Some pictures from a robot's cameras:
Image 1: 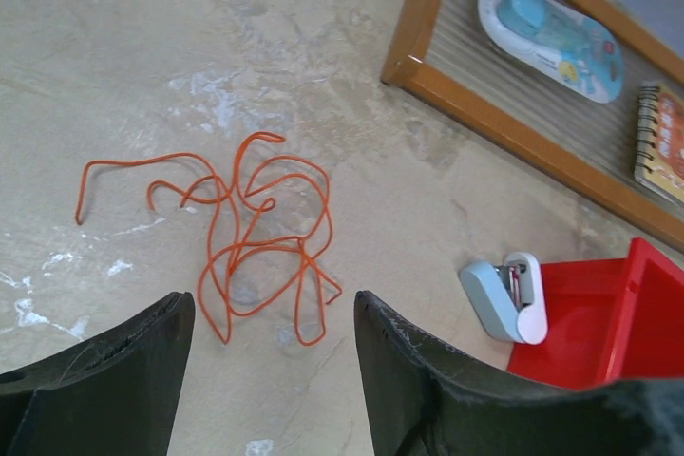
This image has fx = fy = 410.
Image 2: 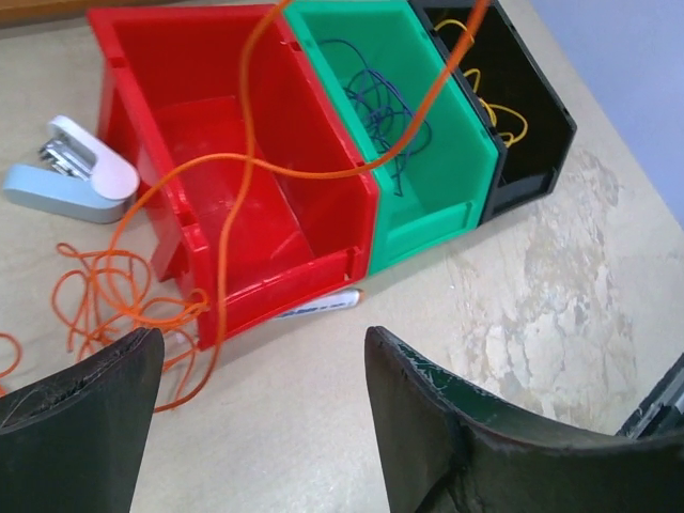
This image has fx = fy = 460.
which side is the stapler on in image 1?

Right.

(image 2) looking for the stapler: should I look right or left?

Left.

